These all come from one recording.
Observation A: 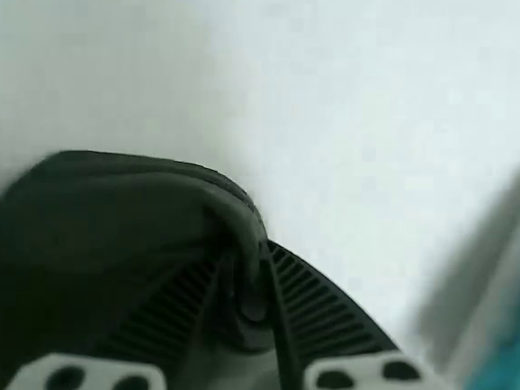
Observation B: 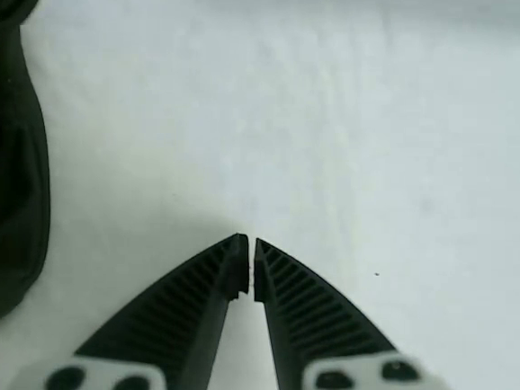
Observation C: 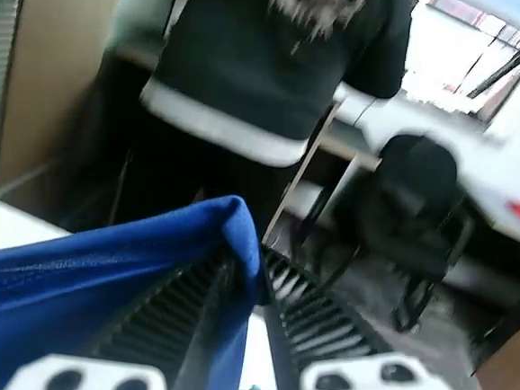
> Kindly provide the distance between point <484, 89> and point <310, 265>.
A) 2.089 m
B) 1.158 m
B
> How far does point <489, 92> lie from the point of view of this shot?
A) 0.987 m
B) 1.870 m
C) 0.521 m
B
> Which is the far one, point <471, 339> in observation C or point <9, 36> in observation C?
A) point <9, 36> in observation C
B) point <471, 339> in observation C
B
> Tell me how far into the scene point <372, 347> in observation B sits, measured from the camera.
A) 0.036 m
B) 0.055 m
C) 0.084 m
C
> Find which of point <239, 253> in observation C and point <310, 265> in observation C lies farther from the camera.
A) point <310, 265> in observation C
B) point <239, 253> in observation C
A
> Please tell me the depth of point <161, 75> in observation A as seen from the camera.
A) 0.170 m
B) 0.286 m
A
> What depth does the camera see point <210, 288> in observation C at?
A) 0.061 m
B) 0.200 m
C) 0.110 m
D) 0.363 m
C
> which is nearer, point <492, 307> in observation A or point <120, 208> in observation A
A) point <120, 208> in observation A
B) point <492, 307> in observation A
A
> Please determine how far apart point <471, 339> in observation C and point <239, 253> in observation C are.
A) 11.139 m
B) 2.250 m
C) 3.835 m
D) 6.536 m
B
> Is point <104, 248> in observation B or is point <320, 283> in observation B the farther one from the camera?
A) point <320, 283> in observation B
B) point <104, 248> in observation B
B
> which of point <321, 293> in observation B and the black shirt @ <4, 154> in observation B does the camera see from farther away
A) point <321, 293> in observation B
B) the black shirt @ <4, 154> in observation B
B
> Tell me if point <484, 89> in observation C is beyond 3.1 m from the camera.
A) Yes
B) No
B
